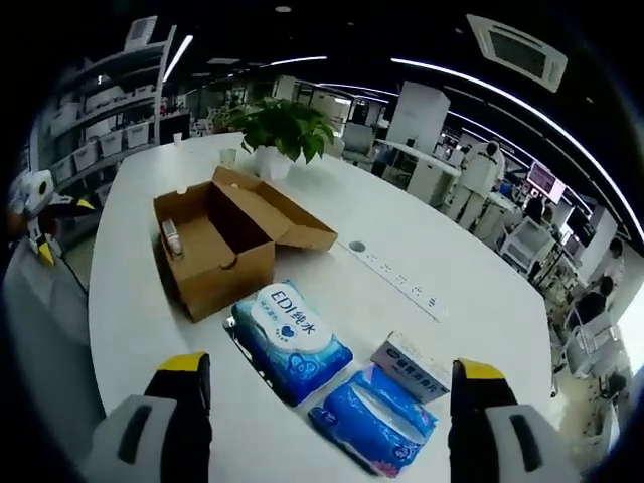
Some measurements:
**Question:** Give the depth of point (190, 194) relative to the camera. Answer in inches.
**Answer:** About 15.7 in.

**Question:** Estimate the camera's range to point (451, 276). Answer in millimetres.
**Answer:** About 501 mm.

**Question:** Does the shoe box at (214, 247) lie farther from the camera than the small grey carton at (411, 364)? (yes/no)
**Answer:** Yes.

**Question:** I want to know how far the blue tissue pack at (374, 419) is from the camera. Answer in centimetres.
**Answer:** About 17.2 cm.

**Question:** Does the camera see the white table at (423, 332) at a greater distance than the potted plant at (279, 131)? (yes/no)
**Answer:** No.

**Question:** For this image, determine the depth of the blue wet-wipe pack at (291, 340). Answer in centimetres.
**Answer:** About 21.6 cm.

